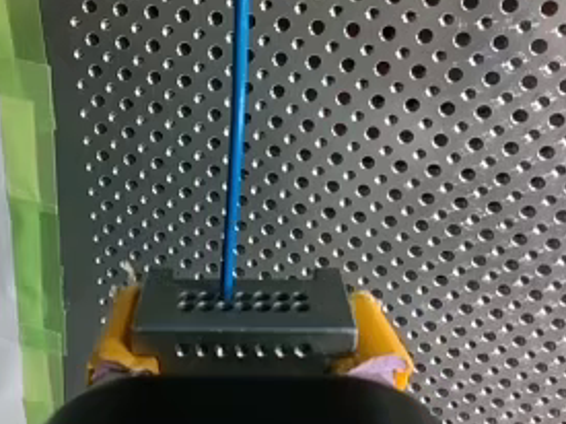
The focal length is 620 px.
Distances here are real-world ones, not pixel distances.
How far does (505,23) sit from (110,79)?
237mm

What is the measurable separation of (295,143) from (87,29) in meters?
0.149

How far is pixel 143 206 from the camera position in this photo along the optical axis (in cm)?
44.1

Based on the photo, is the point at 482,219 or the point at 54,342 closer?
the point at 482,219

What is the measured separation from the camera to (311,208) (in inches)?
16.56

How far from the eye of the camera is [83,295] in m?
0.492

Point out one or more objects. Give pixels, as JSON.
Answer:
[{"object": "blue cable", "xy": [239, 112]}, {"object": "dark grey connector", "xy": [245, 313]}]

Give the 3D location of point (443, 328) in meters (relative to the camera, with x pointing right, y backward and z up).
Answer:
(0.114, -0.452, -0.083)

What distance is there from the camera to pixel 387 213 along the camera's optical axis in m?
0.414

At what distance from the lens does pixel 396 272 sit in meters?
0.435

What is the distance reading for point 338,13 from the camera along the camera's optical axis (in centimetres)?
35.9

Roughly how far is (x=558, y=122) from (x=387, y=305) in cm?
16.6

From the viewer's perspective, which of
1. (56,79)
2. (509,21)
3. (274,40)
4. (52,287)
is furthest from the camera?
(52,287)

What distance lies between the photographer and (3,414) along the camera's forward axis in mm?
586

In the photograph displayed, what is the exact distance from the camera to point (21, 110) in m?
0.418

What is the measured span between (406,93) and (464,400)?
247 millimetres

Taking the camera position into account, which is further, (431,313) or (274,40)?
(431,313)

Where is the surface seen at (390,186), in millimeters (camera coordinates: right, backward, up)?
(68, -404, 16)
